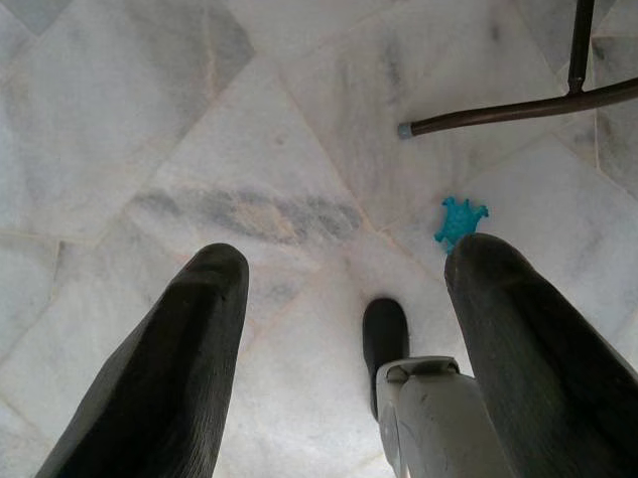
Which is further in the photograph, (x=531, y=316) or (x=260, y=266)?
(x=260, y=266)

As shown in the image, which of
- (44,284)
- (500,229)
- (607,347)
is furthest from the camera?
(44,284)

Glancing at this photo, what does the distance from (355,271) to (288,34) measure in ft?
1.327

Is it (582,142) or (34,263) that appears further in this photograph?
(34,263)

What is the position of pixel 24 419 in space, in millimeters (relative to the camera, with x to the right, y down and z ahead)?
(-501, 307, 720)

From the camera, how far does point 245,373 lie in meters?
0.679

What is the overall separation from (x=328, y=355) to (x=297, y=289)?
0.378 feet

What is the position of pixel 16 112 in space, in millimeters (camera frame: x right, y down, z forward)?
(-532, -224, 743)

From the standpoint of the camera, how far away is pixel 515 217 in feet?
2.135

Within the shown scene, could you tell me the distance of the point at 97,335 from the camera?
0.709 metres

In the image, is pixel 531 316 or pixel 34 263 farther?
pixel 34 263

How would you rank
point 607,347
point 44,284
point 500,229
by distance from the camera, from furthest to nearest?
point 44,284, point 500,229, point 607,347

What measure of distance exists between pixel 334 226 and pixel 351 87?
0.229 m

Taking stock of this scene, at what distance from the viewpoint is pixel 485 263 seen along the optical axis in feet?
0.286

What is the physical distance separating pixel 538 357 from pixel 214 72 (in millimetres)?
733

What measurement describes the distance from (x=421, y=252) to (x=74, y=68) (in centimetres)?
67.3

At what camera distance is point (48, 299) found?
2.362 ft

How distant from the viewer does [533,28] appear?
0.663m

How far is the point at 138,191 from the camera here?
708 millimetres

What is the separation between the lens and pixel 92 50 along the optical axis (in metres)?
0.733

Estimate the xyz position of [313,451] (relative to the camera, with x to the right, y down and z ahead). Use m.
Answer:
(-0.008, 0.337, 0.663)

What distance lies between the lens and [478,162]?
2.152 ft

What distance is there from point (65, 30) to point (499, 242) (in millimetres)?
893
